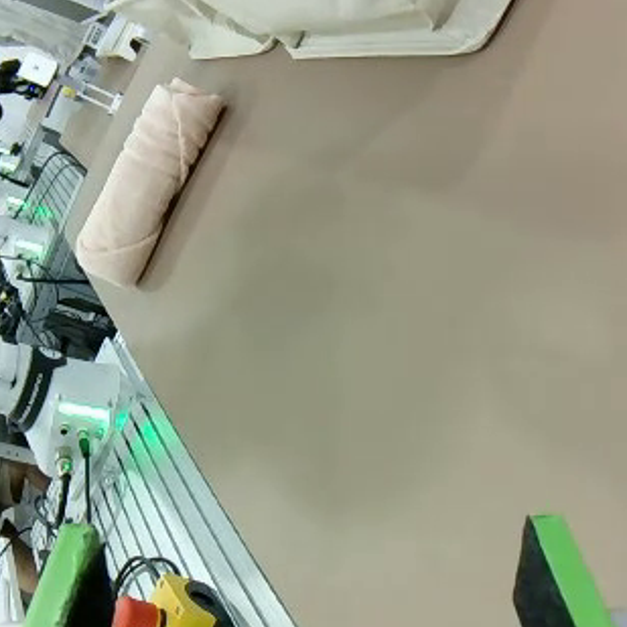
Across, is the cream towel bigger than 10 centimetres? Yes or no?
No

Estimate the physical length of the cream towel from the picture.
About 21.8 centimetres

How much distance separates the camera from the cream towel?
About 70.0 centimetres

